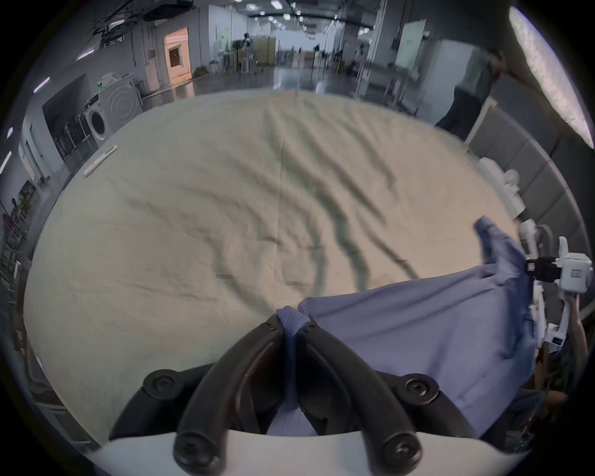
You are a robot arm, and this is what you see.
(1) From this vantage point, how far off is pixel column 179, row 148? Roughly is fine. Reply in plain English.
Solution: The camera sees pixel column 179, row 148 at a depth of 0.29 m.
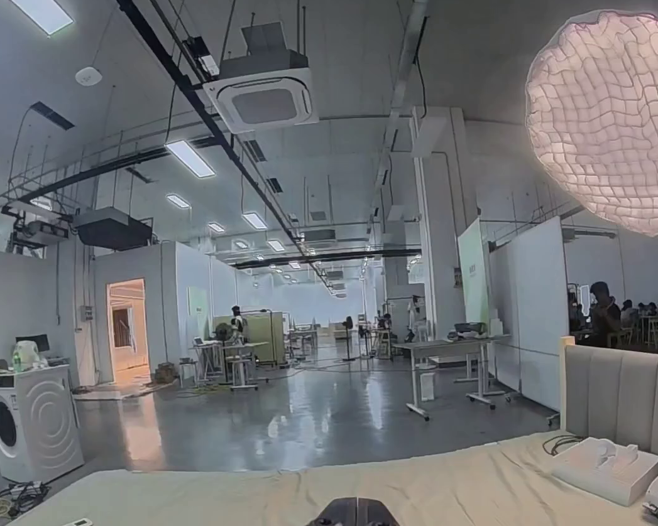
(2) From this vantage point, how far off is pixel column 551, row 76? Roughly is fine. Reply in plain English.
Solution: The camera sees pixel column 551, row 76 at a depth of 0.99 m.
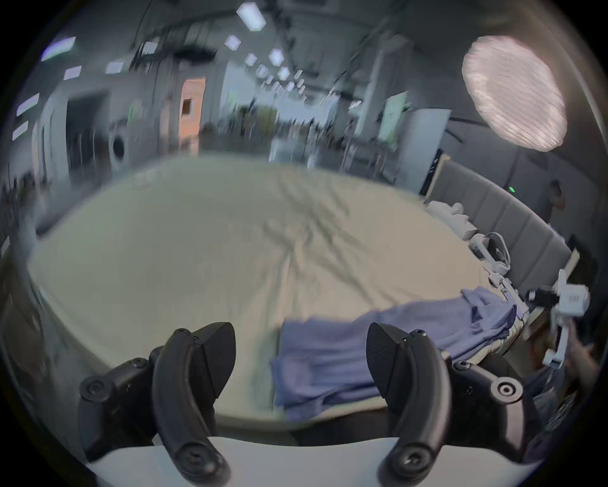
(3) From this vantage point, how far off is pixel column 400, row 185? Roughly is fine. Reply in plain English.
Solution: The camera sees pixel column 400, row 185 at a depth of 3.20 m.
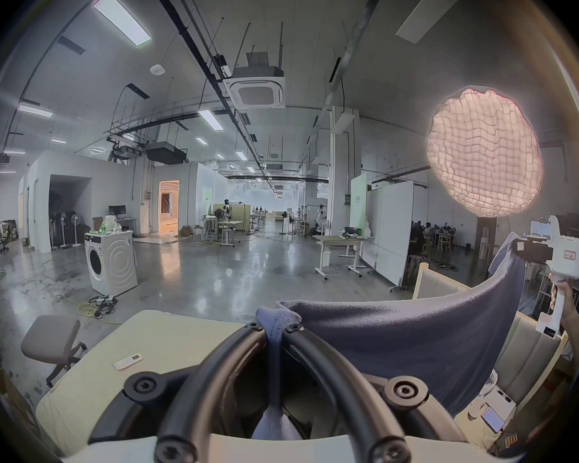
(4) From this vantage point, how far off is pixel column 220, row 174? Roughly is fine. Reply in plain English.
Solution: The camera sees pixel column 220, row 174 at a depth of 7.00 m.
